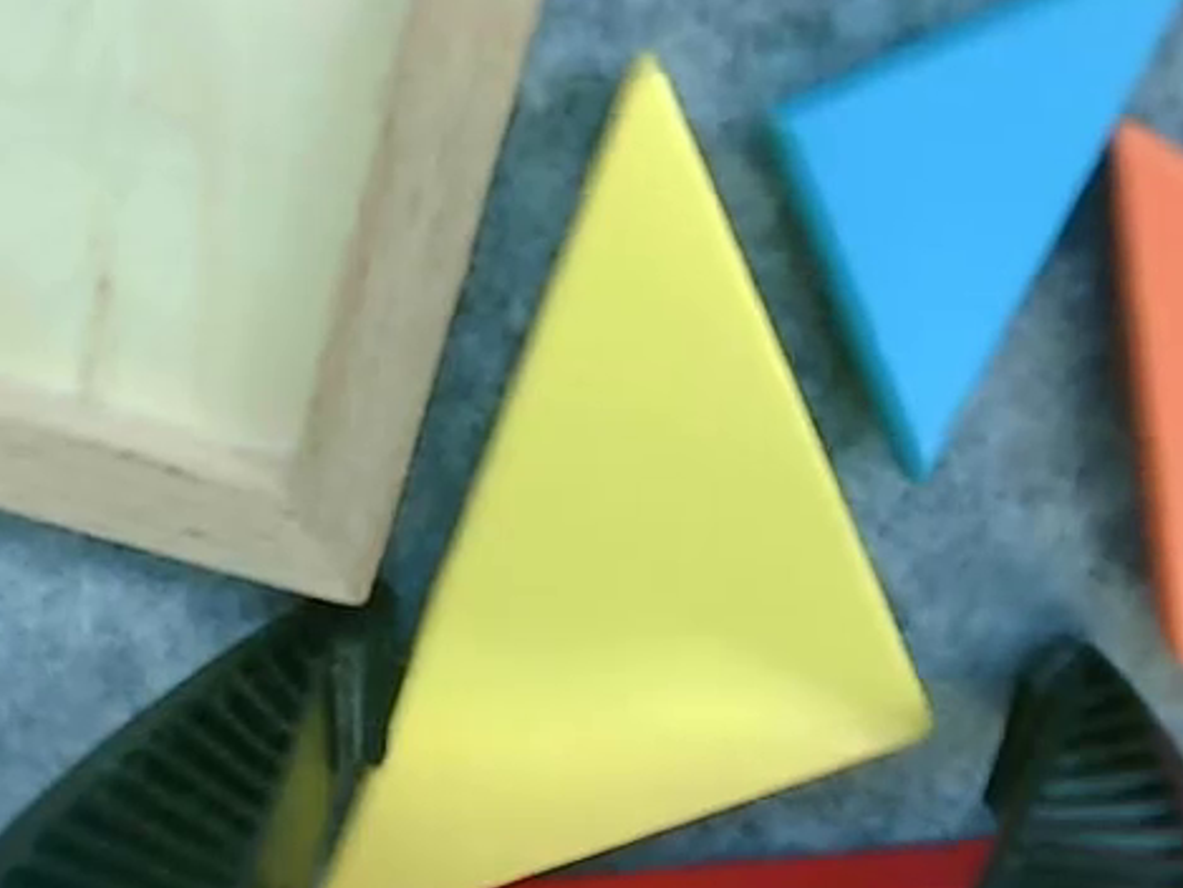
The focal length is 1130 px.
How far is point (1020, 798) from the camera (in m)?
0.090
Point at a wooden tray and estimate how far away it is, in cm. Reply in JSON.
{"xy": [66, 119], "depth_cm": 9.1}
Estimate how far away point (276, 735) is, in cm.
9.6
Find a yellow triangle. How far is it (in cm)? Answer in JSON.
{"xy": [662, 647], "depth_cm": 10.6}
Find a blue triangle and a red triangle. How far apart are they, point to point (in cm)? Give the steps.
Blue triangle: at (942, 162), depth: about 8.5 cm
Red triangle: at (1176, 208), depth: about 8.8 cm
Offset in the image plane: about 1.9 cm
Depth offset = 8.8 - 8.5 = 0.3 cm
Total distance = sqrt(offset in the image plane^2 + depth offset^2) = sqrt(1.9^2 + 0.3^2) = 1.9 cm
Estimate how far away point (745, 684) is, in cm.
10.7
